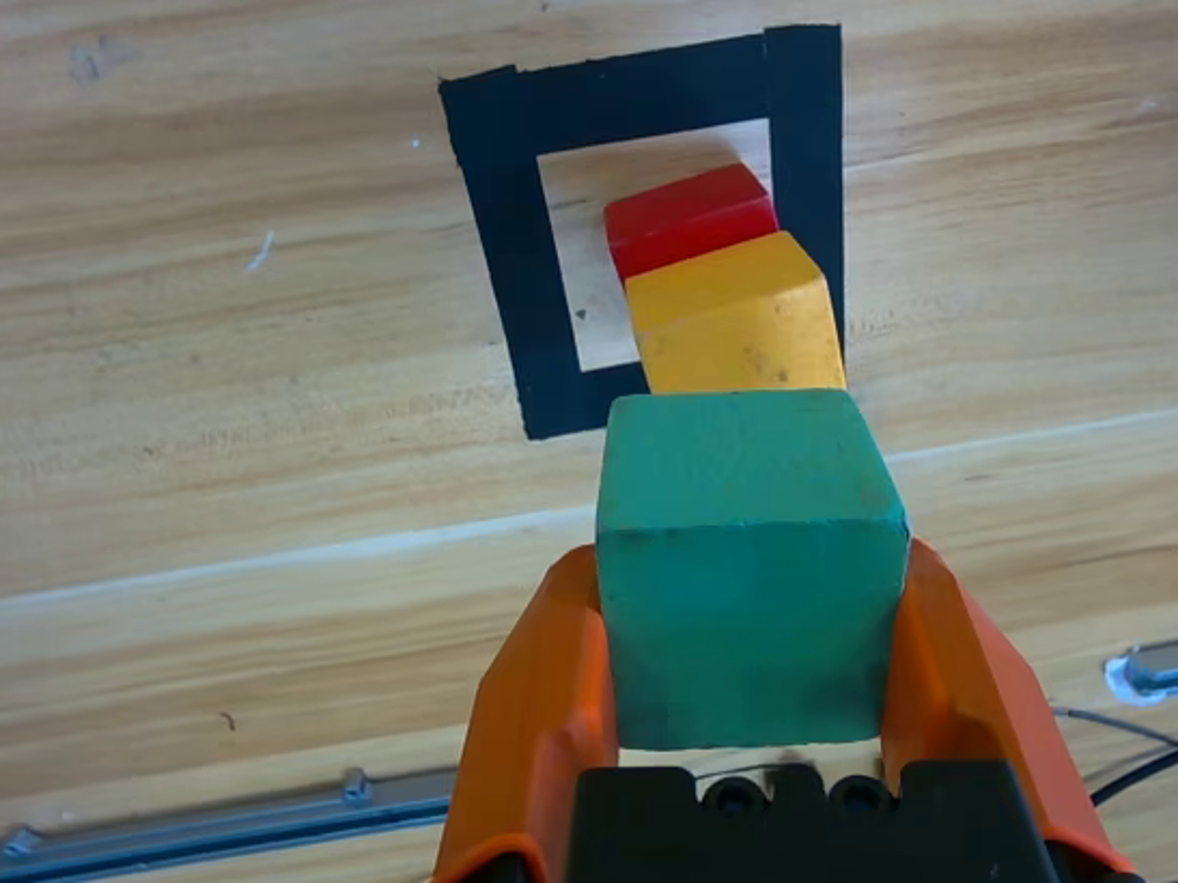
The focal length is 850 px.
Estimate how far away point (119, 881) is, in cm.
36.3
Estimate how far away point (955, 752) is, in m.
0.098
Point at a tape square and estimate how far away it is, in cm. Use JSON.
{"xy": [502, 216], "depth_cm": 23.0}
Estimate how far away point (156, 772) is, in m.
0.330
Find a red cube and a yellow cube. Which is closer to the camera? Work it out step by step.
Red cube: at (690, 216), depth ~ 19.8 cm
Yellow cube: at (737, 317), depth ~ 17.1 cm
Comparison: 17.1 < 19.8
Closer: yellow cube
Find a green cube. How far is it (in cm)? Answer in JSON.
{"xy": [746, 563], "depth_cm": 10.9}
